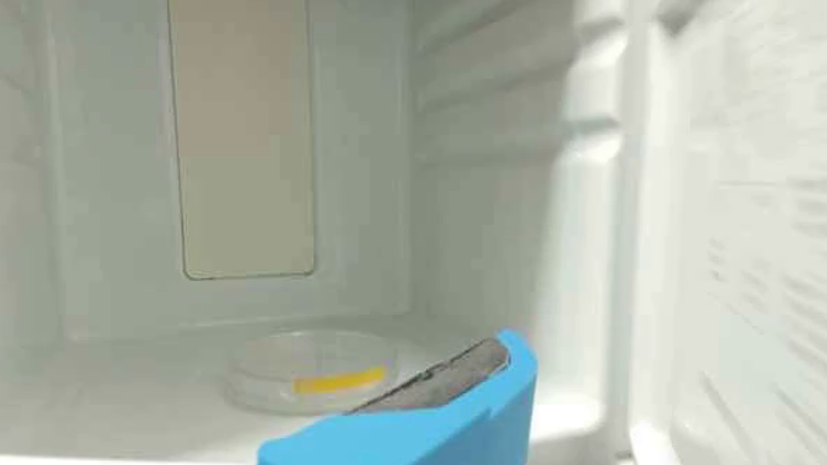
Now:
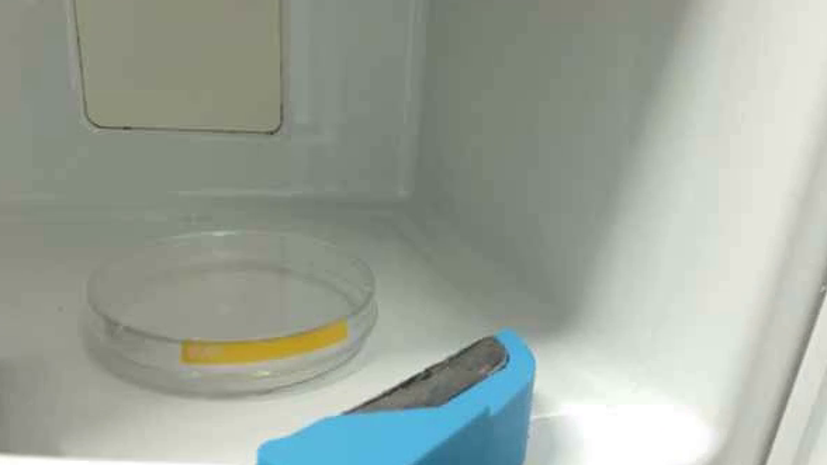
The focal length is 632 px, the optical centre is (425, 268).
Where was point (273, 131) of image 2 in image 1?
[310, 272]
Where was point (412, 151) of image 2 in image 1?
[410, 276]
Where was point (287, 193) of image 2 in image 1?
[322, 315]
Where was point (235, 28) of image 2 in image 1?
[284, 206]
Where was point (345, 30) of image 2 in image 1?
[357, 200]
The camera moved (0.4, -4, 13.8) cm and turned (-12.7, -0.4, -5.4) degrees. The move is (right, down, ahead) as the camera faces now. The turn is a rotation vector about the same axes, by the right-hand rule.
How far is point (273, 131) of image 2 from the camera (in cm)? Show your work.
Match in image 1: (310, 272)
Lens distortion: small
Without the rotation = (310, 272) rotated by (12.7, 0.4, 5.4) degrees = (319, 119)
Parallax in x = 319 - 273 = 46 px
Pixels from centre = 319 - 425 = -106 px
Depth = (focal length × move right - pixels from centre × move ahead) / parallax = (632 × 0.4 - (-106) × 13.8) / 46 = (252.8 - (-1462.8)) / 46 = 1715.6 / 46 = 37.3 cm
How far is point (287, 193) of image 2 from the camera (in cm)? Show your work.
Match in image 1: (322, 315)
Lens distortion: small
Without the rotation = (322, 315) rotated by (12.7, 0.4, 5.4) degrees = (328, 165)
Parallax in x = 328 - 287 = 41 px
Pixels from centre = 328 - 425 = -97 px
Depth = (focal length × move right - pixels from centre × move ahead) / parallax = (632 × 0.4 - (-97) × 13.8) / 41 = (252.8 - (-1338.6)) / 41 = 1591.4 / 41 = 38.8 cm
